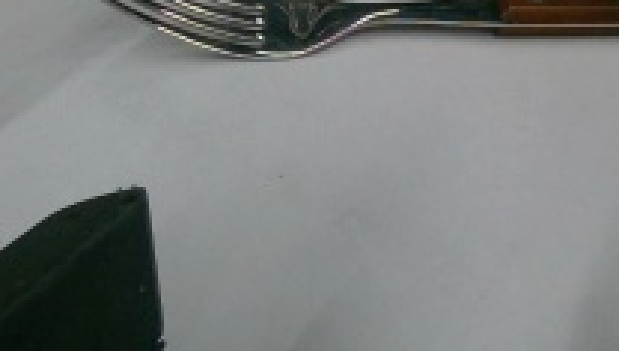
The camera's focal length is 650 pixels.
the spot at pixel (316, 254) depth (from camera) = 141 millimetres
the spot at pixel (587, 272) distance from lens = 136 millimetres
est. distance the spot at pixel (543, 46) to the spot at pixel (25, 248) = 150 millimetres
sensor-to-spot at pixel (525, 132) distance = 160 millimetres
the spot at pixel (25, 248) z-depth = 76 millimetres
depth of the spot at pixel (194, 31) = 178 millimetres
